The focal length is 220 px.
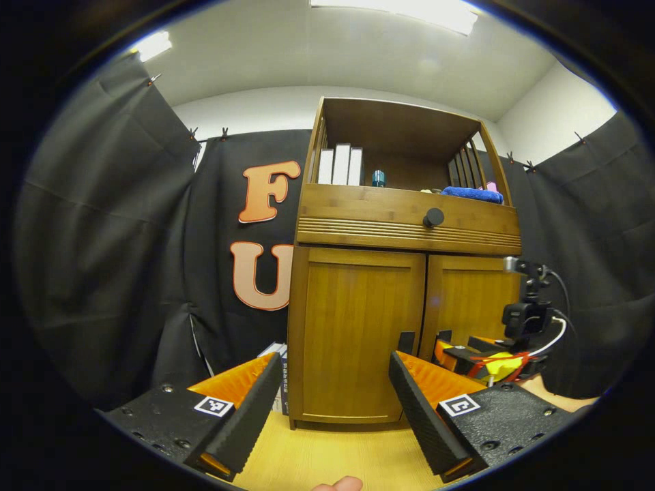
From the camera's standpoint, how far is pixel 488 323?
1.336 ft

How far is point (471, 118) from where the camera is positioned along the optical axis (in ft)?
1.866

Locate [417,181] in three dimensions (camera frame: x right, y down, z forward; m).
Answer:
(0.397, -0.323, 0.869)

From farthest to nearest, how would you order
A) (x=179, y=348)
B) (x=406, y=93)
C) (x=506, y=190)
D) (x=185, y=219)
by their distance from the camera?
(x=406, y=93)
(x=185, y=219)
(x=179, y=348)
(x=506, y=190)

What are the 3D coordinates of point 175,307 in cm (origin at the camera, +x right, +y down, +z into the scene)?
(-68.3, 31.0, 76.7)

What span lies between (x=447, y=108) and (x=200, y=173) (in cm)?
245.6

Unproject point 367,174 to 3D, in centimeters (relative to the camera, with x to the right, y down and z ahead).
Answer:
(16.9, -34.7, 88.5)

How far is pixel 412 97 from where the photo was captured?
5.637 feet

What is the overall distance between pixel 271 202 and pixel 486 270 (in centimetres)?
83.2

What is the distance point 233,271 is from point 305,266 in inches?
22.23

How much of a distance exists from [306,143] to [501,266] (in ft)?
3.357

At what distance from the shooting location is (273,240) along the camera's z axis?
0.859m

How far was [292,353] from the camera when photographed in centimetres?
42.1

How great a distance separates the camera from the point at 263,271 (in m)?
0.852

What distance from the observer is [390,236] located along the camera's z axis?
0.446 meters

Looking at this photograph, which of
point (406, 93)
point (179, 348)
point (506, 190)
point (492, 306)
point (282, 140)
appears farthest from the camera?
point (406, 93)

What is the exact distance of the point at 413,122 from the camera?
0.670 meters

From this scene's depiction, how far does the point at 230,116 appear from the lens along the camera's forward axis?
5.532 ft

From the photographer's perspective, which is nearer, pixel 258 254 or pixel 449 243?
pixel 449 243

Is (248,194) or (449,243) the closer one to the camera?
(449,243)

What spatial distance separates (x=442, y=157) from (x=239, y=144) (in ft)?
3.498

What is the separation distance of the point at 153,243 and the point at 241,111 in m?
1.828

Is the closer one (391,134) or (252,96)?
(391,134)
